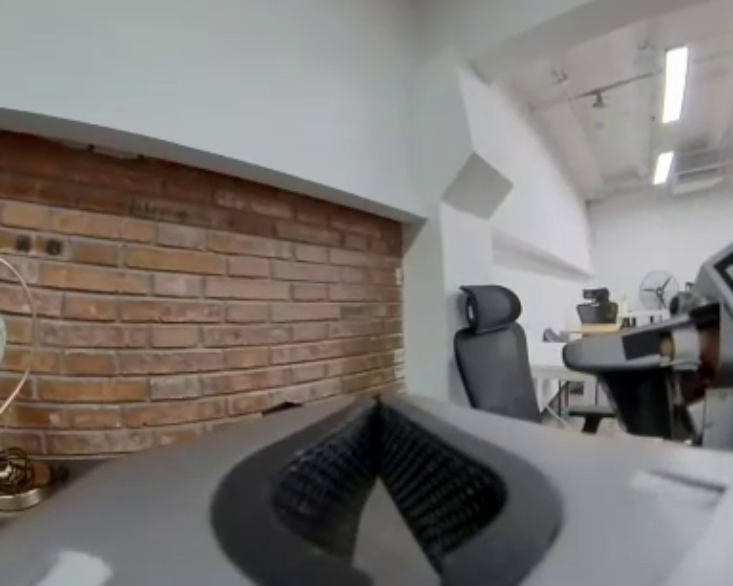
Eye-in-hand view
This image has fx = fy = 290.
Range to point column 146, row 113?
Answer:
42.5 cm
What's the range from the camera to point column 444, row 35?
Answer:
103.9 cm
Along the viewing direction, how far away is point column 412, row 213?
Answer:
97.4 cm
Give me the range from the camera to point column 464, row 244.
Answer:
107.7 cm
